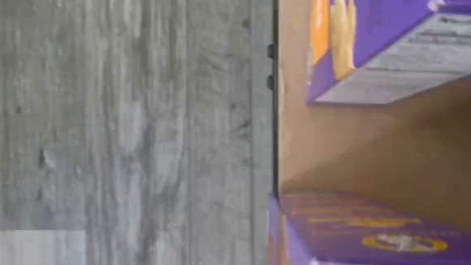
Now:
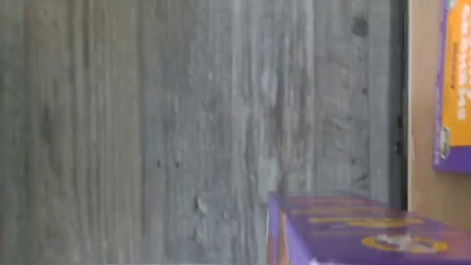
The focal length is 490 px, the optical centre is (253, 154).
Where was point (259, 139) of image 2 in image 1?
[119, 78]
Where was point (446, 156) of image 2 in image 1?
[311, 81]
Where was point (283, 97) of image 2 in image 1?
[149, 28]
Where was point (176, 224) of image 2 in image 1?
[18, 181]
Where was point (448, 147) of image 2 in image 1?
[312, 68]
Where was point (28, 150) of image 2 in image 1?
out of view
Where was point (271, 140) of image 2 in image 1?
[134, 80]
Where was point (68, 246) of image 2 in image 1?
out of view
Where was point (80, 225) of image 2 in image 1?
out of view
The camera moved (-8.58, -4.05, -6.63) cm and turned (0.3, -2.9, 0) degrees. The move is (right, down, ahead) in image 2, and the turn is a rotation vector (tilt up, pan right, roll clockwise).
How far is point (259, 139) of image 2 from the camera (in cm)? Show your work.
Same point in image 1: (119, 78)
Lens distortion: small
Corrected for the turn = (119, 78) rotated by (-0.3, 2.9, 0) degrees = (145, 82)
Disparity in x = 145 - 259 = -114 px
Pixels from centre = 145 - 253 = -108 px
Depth = (focal length * move right - pixels from centre * move ahead) / disparity = (490 * (-8.58) - (-108) * (-6.63)) / (-114) = (-4204.2 - 716.04) / (-114) = -4920.24 / (-114) = 43.2 cm
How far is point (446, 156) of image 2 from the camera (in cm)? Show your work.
Same point in image 1: (311, 81)
Lens distortion: small
Corrected for the turn = (311, 81) rotated by (-0.3, 2.9, 0) degrees = (336, 83)
Disparity in x = 336 - 446 = -110 px
Pixels from centre = 336 - 253 = 83 px
Depth = (focal length * move right - pixels from centre * move ahead) / disparity = (490 * (-8.58) - 83 * (-6.63)) / (-110) = (-4204.2 - (-550.29)) / (-110) = -3653.91 / (-110) = 33.2 cm
